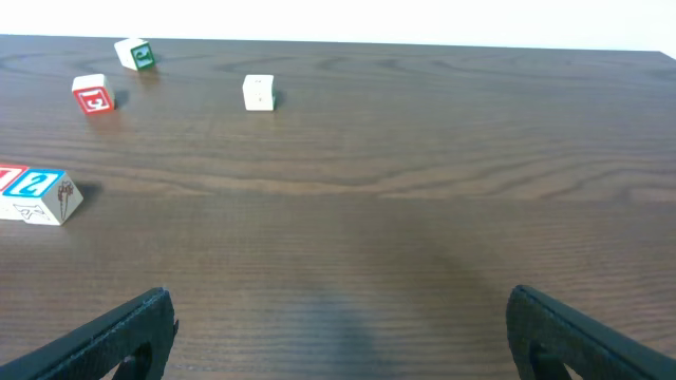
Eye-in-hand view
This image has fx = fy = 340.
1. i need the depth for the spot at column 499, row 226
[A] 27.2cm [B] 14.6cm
A
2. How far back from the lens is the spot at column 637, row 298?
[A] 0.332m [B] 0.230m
B
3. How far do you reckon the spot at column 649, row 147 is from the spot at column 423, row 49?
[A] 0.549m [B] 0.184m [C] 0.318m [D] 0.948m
C
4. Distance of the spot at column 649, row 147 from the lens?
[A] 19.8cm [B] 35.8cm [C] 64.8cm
B
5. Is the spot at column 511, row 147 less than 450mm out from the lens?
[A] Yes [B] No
A
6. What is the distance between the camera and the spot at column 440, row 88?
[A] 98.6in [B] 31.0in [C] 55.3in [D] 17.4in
D
